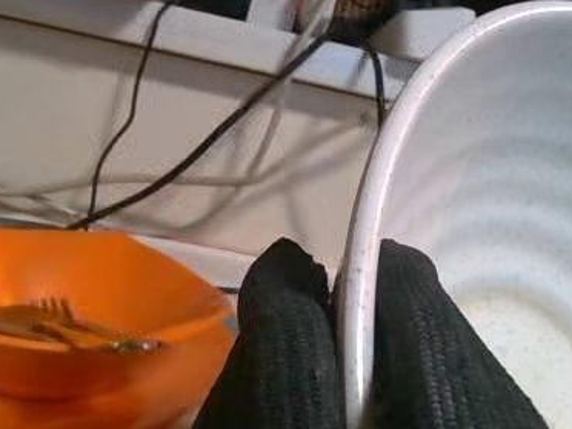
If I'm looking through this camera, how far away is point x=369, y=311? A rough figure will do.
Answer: Around 71 millimetres.
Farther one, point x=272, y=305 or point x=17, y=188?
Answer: Point x=17, y=188 is farther.
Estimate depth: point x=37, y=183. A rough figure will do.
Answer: Looks like 552 millimetres.
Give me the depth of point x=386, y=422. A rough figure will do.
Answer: The camera is 63 millimetres from point x=386, y=422.
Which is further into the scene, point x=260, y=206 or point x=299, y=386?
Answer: Point x=260, y=206 sits farther back.
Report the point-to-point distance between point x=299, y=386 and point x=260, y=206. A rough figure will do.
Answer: Close to 516 millimetres.
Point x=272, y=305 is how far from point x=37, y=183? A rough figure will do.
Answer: It comes to 531 millimetres.
